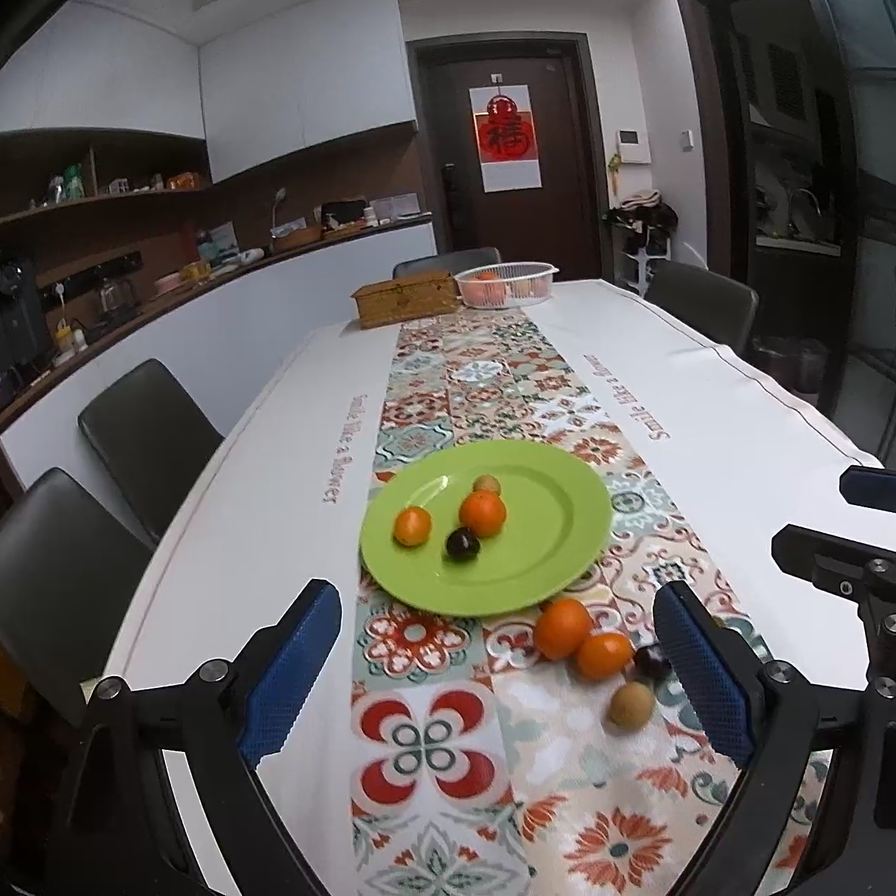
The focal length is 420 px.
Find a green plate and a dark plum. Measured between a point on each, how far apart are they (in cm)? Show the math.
Green plate: pixel (557, 545), depth ~ 33.6 cm
Dark plum: pixel (462, 545), depth ~ 32.8 cm
Offset in the image plane ~ 7.6 cm
Depth offset = 33.6 - 32.8 = 0.8 cm
Distance = sqrt(offset in the image plane**2 + depth offset**2) = sqrt(7.6**2 + 0.8**2) = 7.6 cm
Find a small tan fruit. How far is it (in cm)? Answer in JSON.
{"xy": [486, 484], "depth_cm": 38.2}
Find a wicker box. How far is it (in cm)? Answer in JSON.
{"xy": [406, 298], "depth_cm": 97.5}
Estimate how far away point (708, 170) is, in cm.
137.2
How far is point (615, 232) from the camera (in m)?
2.042
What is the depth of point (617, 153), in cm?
177.6
